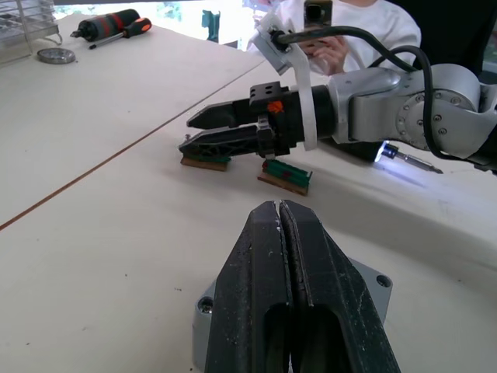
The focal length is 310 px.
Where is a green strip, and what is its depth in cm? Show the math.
Location: (286, 174)
Endpoints: (264, 164), (309, 180)
Size in pixels = √((309 - 264)² + (180 - 164)²) = 48 px
Actual size ≈ 4.5 cm
Distance from the camera = focal length × actual size / size in pixels = 310 × 4.5 / 48 = 29.1 cm
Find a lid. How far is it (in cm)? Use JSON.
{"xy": [376, 290], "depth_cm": 14.4}
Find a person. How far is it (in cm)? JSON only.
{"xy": [380, 25], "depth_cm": 85.5}
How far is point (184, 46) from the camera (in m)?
0.567
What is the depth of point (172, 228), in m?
0.230
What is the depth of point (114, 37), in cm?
51.5
